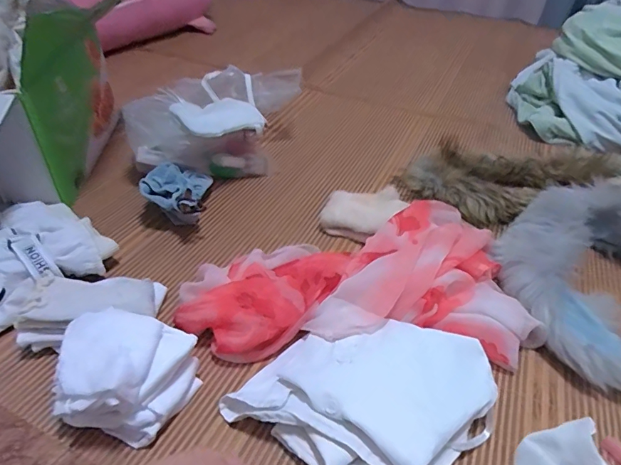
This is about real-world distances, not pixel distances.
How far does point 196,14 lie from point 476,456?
1.236 m

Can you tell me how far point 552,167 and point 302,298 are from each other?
0.511 metres

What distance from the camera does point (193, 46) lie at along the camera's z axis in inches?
45.80

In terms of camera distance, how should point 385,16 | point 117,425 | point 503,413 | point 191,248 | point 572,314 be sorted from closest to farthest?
point 117,425
point 503,413
point 572,314
point 191,248
point 385,16

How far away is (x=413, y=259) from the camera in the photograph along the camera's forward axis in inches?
19.67

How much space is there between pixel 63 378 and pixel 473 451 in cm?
35.7

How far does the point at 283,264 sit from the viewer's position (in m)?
0.493

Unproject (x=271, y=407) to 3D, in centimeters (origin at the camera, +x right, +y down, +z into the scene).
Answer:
(-3.3, 15.1, 36.9)

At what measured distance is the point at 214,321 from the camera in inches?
17.34

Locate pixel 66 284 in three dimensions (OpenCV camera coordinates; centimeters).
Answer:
(-26.5, 5.7, 46.6)

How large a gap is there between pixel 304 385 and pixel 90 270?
0.960ft

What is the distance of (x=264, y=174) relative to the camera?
716mm

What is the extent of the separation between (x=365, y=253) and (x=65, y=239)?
34.8 centimetres

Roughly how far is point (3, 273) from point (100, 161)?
31.8 centimetres

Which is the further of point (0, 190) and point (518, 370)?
point (0, 190)

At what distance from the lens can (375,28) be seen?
1.201 meters

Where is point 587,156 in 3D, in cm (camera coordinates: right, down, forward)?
(44.9, -12.4, 69.3)

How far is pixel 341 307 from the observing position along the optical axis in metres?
0.456

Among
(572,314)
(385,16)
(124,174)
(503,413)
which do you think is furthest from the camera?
(385,16)

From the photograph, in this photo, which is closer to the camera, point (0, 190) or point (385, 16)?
point (0, 190)

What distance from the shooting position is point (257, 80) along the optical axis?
753mm

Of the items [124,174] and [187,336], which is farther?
[124,174]

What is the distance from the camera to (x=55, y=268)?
0.479 metres
